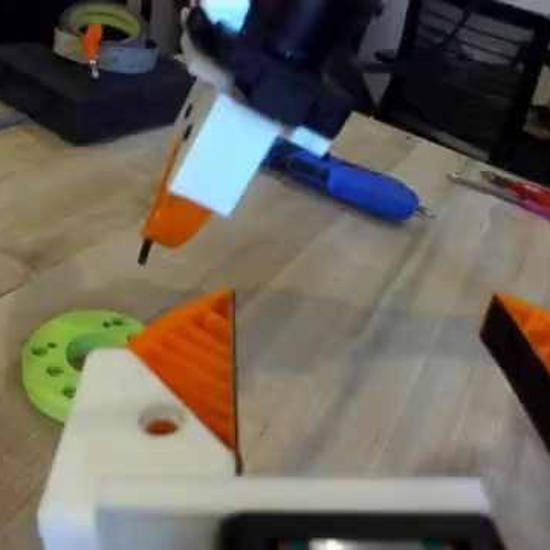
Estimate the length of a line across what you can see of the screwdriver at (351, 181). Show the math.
Actual size ≈ 4.2 cm
Edges: (343, 202), (358, 166)
Apparent size = √((358 - 343)² + (202 - 166)²) = 39 px
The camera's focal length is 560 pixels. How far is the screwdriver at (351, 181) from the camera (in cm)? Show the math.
Distance = focal length × actual size / apparent size = 560 × 4.2 / 39 = 60.3 cm
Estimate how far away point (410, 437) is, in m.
0.38
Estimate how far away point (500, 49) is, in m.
1.49
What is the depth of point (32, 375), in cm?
32.8
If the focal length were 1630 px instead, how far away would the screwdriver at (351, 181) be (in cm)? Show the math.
Distance = focal length × actual size / apparent size = 1630 × 4.2 / 39 = 175.5 cm
